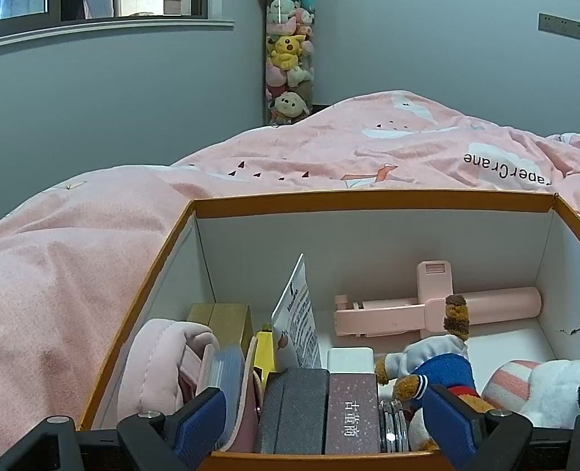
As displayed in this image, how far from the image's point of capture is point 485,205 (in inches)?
11.94

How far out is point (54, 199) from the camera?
359 millimetres

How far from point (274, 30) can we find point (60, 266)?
216.4 cm

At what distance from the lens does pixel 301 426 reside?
17.6 centimetres

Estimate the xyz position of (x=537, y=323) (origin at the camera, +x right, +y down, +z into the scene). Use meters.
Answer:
(0.217, 0.072, 0.316)

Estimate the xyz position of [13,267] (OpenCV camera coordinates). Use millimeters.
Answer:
(-176, 14, 223)

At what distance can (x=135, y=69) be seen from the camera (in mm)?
1518

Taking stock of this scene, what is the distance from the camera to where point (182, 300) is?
289 millimetres

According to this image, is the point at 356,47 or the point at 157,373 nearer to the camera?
the point at 157,373

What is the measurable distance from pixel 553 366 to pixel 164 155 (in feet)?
5.828

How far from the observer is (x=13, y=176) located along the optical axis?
3.796 ft

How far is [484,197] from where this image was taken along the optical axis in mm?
300

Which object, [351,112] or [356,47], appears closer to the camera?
[351,112]

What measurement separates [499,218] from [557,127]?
1912mm

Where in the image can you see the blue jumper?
(429, 370)

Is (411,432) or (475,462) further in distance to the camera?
(411,432)

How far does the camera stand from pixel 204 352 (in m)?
0.195

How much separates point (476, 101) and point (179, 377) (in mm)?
2142

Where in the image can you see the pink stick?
(437, 308)
